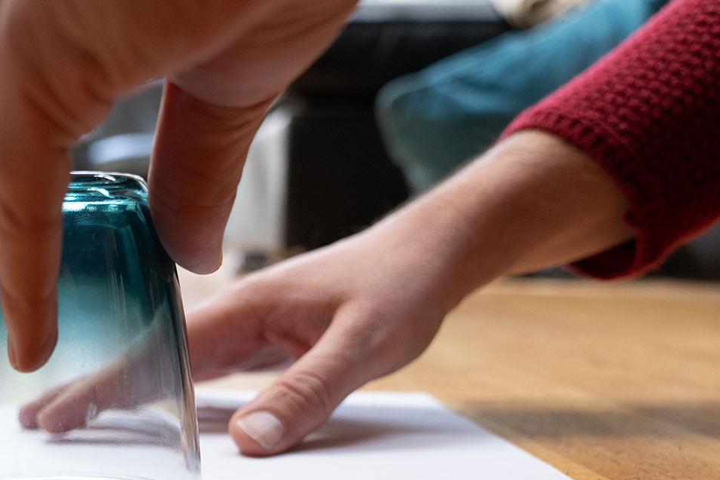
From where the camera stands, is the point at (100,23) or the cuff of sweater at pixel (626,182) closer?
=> the point at (100,23)
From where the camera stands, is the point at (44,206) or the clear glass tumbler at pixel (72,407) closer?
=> the point at (44,206)
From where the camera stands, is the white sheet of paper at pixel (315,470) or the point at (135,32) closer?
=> the point at (135,32)
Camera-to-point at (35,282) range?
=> 12.6 inches
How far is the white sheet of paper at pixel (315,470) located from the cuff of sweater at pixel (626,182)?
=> 7.2 inches
